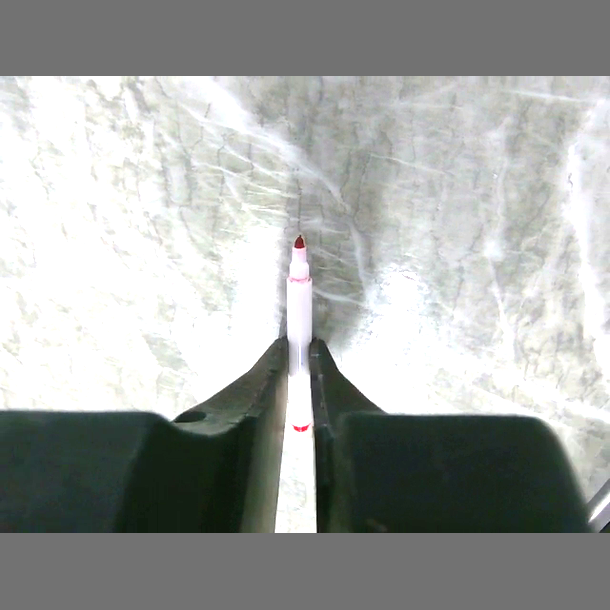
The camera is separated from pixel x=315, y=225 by 5 in.
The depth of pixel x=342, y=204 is 5 in.
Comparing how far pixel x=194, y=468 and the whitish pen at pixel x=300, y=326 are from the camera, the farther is the whitish pen at pixel x=300, y=326.
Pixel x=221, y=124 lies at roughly 4 in from the camera.
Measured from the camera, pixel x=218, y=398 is 3 in away.
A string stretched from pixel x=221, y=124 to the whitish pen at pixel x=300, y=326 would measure 3 in.
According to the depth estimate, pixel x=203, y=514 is 2 in from the camera.
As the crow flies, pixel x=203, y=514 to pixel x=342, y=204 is 4 in.
